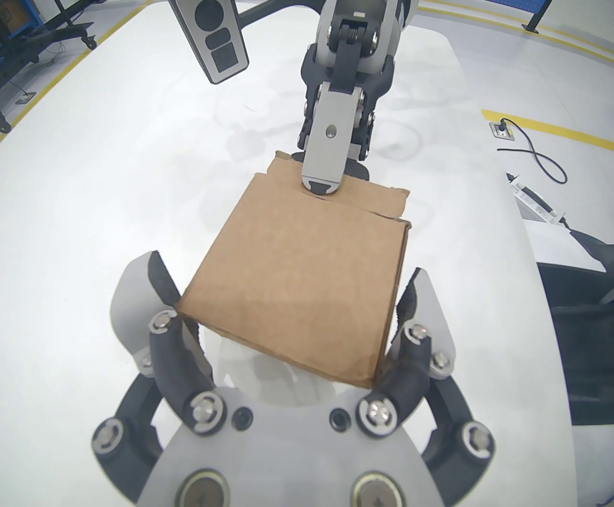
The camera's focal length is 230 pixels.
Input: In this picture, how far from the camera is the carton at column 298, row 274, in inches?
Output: Somewhere near 3.8 inches.
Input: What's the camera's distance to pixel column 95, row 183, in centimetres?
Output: The depth is 21.5 centimetres.
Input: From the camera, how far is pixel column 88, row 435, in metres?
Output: 0.131 metres or so.
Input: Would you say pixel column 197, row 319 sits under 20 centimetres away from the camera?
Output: Yes
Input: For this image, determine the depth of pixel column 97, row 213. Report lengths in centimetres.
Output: Close to 20.1 centimetres.
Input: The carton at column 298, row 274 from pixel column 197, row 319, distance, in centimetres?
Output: The distance is about 4.4 centimetres.
